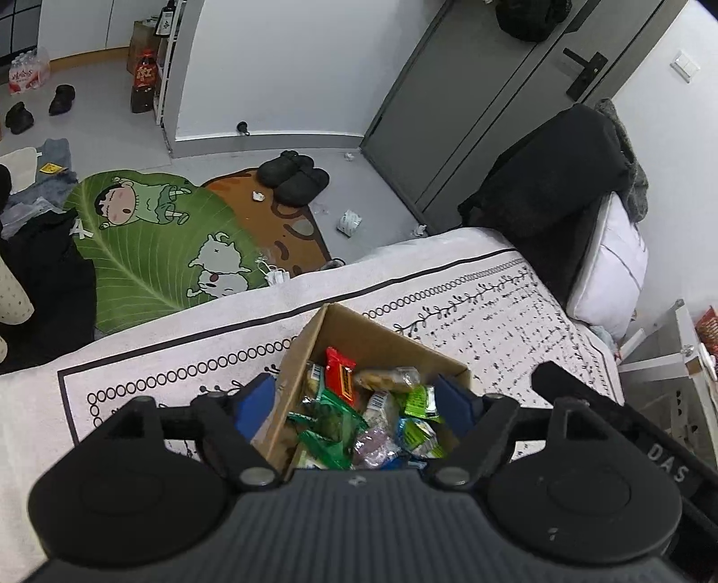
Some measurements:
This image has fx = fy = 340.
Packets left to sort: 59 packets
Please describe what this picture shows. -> A black gripper is held over an open cardboard box of colourful packets on a white patterned cloth, with a leaf-shaped mat, shoes and a grey door in the room behind.
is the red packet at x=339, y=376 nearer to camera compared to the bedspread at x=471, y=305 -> Yes.
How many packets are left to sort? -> There are 59 packets left to sort.
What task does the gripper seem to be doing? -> It seems to be reaching into an open box of small packets, perhaps to pick one up or put one in.
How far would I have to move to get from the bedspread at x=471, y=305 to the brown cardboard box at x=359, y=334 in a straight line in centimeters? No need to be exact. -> Measured point to point, the bedspread at x=471, y=305 and the brown cardboard box at x=359, y=334 are 24 centimetres apart.
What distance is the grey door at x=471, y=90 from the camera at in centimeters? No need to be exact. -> Seen from the camera, the grey door at x=471, y=90 lies at a depth of 101 centimetres.
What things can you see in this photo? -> There is an open cardboard box of small packets, a white patterned cloth, a green leaf-shaped mat, dark shoes, a grey door, a white cushion-like item with dark fabric on it, and a black gripper.
